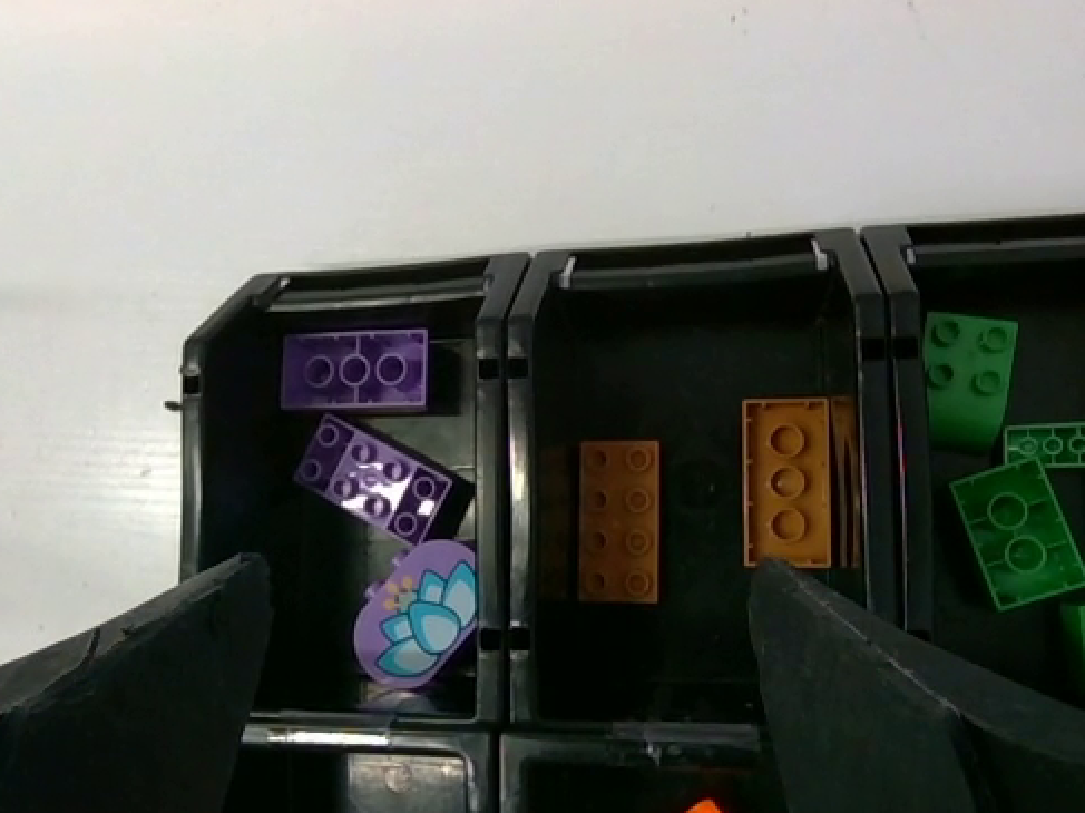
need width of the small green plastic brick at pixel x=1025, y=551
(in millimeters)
33 mm
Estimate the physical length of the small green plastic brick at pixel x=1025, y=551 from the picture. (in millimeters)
47 mm.
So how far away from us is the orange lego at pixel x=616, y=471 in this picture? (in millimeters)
347 mm or so.
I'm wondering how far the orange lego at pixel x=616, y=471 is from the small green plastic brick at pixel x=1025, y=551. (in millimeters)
Somewhere around 149 mm.
